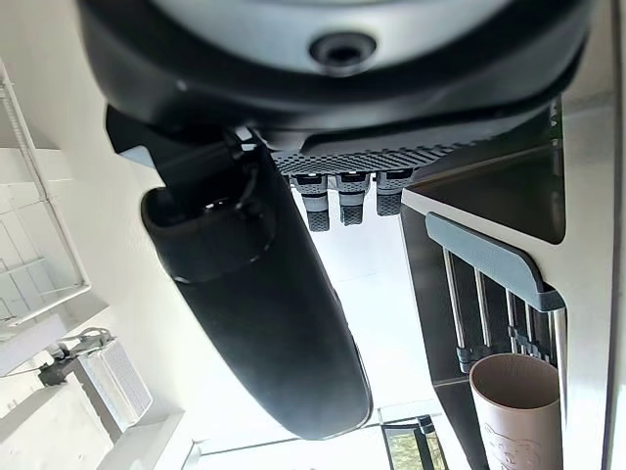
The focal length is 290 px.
(1) How far does the point at (289, 147) lie from the point of view of this shot?
(1) 0.10 meters
(2) 0.17 meters
(3) 0.06 meters
(4) 0.28 meters
Solution: (3)
(2) Which object, the point at (548, 433) or the point at (312, 406), has more distance to the camera?
(1) the point at (548, 433)
(2) the point at (312, 406)
Solution: (1)
(3) The point at (166, 40) or the point at (581, 323), which one's closer?
(1) the point at (581, 323)
(2) the point at (166, 40)
Solution: (2)
(4) Where along the depth axis is the point at (284, 237), counting from the camera?
(1) 0.06 meters
(2) 0.03 meters
Solution: (1)
(5) Estimate, in the real 3D scene, the distance from the point at (609, 136) to the point at (548, 433).
(1) 0.26 meters
(2) 0.39 meters
(3) 0.60 meters
Solution: (1)
(6) How far back from the lens is the point at (609, 136)?
(1) 0.10 meters
(2) 0.05 meters
(3) 0.01 meters
(4) 0.02 meters
Solution: (1)
